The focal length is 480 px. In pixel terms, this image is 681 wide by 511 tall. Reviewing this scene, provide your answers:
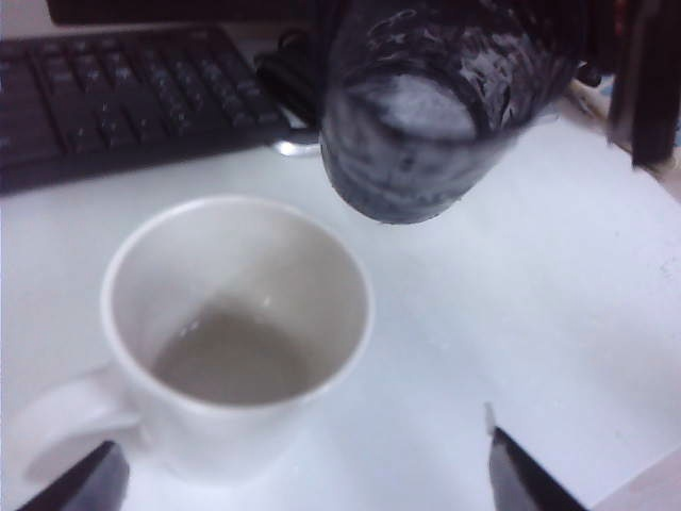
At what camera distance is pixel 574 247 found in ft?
1.304

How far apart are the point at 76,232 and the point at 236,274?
5.74 inches

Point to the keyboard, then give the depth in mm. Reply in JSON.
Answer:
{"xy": [118, 96], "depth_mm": 329}

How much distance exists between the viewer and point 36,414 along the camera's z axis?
0.457 ft

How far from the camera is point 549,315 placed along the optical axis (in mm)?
346

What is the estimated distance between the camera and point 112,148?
0.990 ft

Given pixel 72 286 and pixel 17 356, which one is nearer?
pixel 17 356

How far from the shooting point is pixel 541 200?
424 millimetres

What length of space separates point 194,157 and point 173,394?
24.3cm

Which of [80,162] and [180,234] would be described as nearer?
[180,234]

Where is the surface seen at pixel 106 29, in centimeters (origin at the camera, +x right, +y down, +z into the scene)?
(-18.9, -17.7, 37.8)

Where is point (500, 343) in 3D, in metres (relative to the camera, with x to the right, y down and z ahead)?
(0.100, 0.057, 0.320)

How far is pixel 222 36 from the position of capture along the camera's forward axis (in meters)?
0.403

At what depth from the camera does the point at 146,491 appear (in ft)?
0.719

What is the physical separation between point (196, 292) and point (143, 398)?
69mm

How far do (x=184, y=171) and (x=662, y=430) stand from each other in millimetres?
361

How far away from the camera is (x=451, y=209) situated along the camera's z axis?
38.7 cm

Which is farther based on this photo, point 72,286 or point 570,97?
point 570,97
